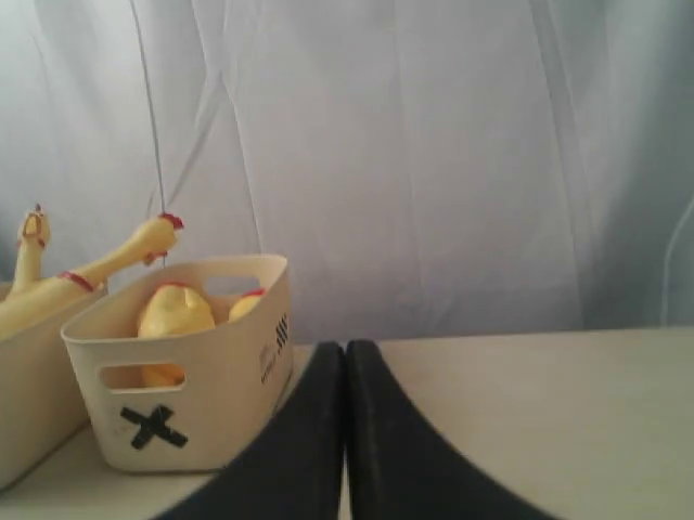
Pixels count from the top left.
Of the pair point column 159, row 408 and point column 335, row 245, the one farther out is point column 335, row 245.
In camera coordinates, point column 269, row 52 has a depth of 74.5 cm.
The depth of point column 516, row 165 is 74.6 cm.
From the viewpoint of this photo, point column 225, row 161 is 80.1 cm away.
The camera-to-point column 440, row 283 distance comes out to 81.1 cm.
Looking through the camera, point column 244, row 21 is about 73.8 cm away.
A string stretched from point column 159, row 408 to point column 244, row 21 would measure 52.3 cm.
